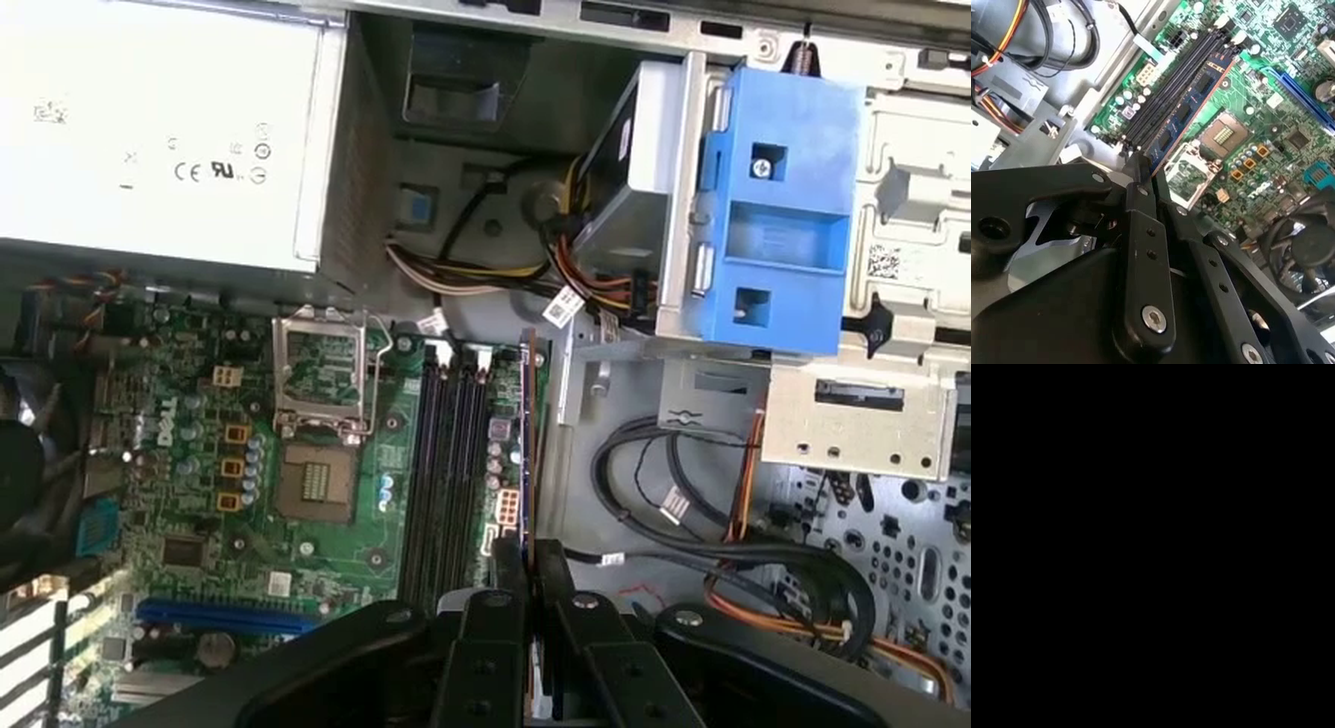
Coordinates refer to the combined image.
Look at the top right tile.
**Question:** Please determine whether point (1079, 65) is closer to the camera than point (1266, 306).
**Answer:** No.

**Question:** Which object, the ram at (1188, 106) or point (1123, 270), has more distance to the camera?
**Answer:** The ram at (1188, 106) is further.

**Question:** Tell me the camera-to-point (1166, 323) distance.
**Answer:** It's 64 mm away.

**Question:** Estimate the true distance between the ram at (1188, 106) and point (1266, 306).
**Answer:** My estimate is 91 mm.

